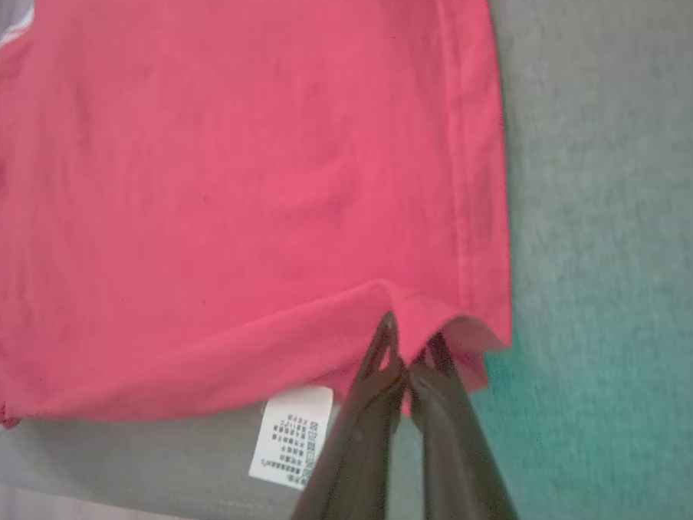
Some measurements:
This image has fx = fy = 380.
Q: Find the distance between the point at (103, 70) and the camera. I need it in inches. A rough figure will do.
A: 9 in
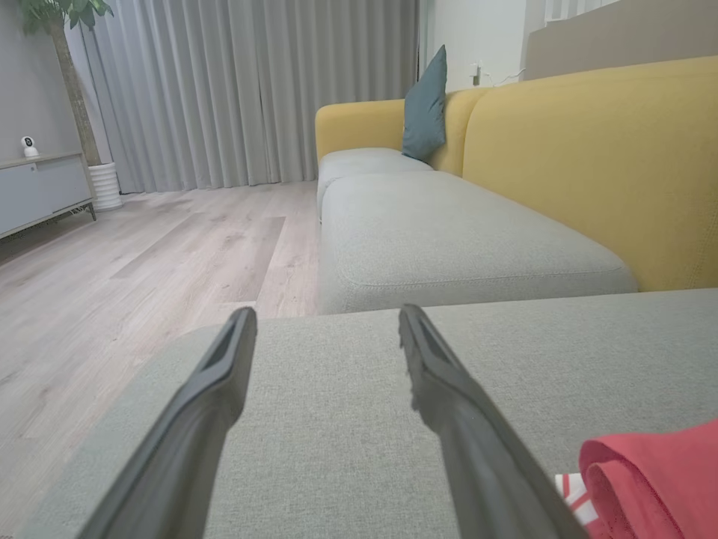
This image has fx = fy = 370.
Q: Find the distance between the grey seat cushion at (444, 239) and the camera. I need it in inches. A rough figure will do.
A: 29 in
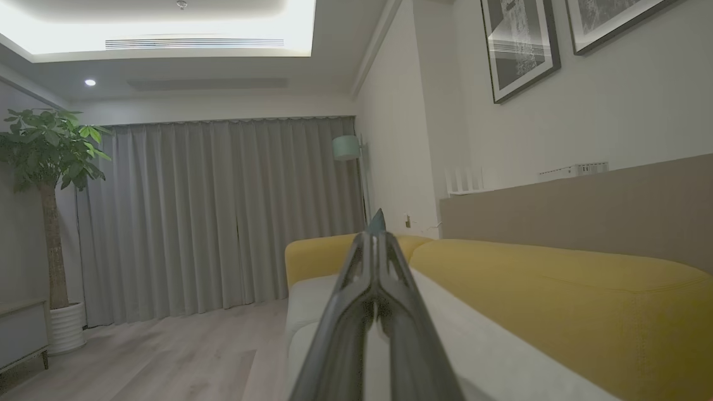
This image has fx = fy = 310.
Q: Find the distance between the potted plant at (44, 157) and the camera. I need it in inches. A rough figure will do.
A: 95 in
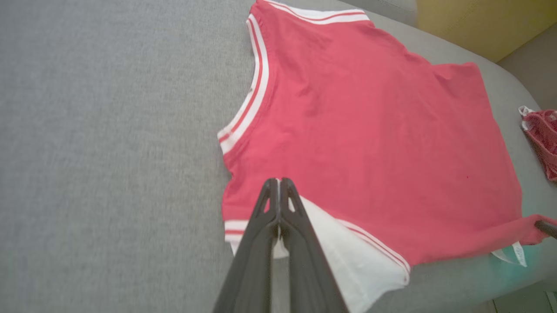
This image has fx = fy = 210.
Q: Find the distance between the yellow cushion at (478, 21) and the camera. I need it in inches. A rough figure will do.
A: 20 in
